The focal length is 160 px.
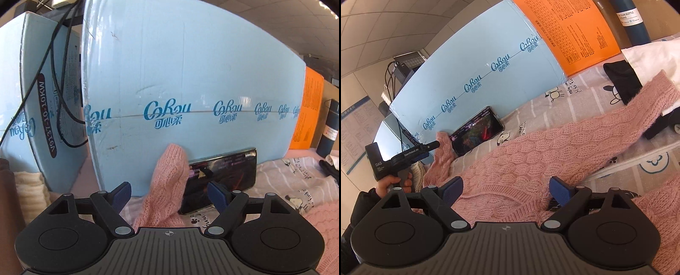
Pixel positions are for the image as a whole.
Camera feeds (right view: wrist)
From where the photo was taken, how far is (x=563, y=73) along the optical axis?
0.364m

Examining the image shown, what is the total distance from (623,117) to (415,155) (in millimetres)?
372

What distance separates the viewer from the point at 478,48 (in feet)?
1.077

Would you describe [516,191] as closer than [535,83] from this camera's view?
Yes

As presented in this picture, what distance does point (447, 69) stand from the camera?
0.351m

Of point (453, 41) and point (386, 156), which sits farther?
point (386, 156)

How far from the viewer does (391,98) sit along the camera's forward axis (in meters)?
0.468

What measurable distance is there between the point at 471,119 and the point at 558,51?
1.006 feet

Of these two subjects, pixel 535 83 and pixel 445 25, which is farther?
pixel 445 25

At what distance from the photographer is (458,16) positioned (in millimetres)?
2910

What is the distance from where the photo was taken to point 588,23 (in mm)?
288

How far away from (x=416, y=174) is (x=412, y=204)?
0.478 metres

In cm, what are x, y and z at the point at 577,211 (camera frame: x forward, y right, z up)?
(6.3, 3.4, -3.3)

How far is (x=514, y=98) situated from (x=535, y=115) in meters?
0.085

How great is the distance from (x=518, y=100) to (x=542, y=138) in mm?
193

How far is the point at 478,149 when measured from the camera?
0.362m

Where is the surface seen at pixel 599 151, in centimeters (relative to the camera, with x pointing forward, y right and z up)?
(14.3, 9.8, -1.0)

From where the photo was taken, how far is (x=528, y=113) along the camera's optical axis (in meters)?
0.365

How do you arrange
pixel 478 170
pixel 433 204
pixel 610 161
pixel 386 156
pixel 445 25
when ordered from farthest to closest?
1. pixel 445 25
2. pixel 386 156
3. pixel 478 170
4. pixel 610 161
5. pixel 433 204

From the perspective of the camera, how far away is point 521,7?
0.310 m

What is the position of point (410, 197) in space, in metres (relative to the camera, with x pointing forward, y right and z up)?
(0.075, -0.054, -0.032)

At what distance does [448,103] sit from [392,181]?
0.245 m

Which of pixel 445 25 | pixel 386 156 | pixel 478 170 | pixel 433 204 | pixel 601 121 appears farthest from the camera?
pixel 445 25
